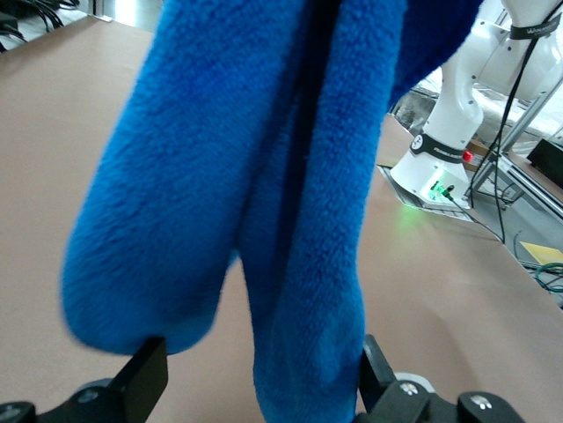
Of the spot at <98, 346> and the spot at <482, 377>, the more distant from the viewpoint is the spot at <482, 377>.
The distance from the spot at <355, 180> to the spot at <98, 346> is 10.8cm.
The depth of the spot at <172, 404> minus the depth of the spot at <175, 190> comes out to 21.2cm.
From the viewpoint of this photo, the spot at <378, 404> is 9.8cm away.
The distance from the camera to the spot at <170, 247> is 11.9cm.
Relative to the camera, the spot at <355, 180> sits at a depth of 10.3cm.
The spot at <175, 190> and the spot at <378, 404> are 8.9cm apart.
